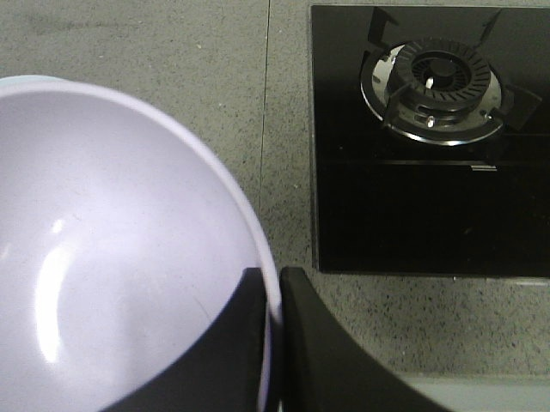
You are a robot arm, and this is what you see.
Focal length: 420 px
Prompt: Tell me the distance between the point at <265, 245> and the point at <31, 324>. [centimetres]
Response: 10.9

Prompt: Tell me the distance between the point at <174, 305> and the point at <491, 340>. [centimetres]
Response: 31.2

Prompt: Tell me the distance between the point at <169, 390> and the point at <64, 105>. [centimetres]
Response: 10.6

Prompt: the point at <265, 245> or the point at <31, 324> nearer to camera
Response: point at <265, 245>

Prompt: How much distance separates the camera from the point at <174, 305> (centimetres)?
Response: 16.1

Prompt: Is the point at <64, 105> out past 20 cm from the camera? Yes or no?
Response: No

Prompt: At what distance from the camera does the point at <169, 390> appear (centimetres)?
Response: 6.2

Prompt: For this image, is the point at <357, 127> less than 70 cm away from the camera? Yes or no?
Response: Yes

